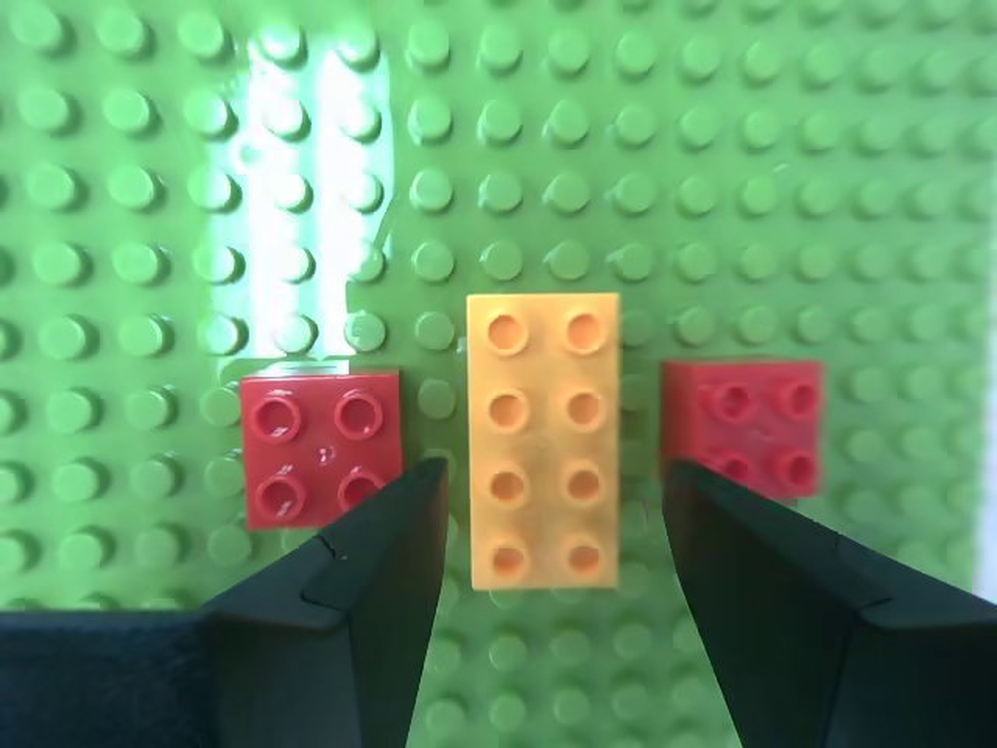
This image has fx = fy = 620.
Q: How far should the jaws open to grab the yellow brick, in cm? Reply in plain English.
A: The width across the yellow brick works out to 3.1 cm.
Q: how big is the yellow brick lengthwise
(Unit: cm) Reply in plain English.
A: In the real world, the longest dimension of the yellow brick is about 6.2 cm.
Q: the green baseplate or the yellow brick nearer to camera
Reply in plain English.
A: Depth-wise, of the green baseplate and the yellow brick, the nearer is the yellow brick.
